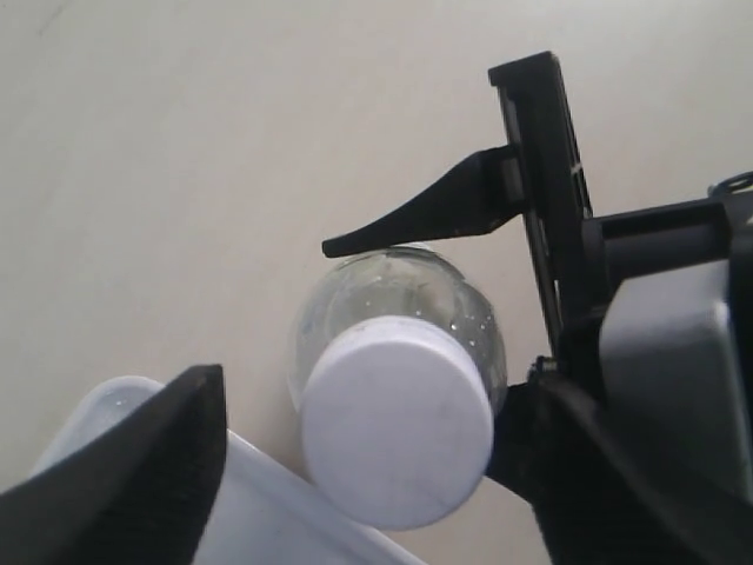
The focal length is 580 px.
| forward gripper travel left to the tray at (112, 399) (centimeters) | 18.2 |
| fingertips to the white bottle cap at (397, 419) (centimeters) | 0.7 |
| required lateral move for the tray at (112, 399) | left |
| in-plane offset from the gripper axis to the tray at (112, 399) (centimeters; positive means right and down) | -15.1, 12.1 |
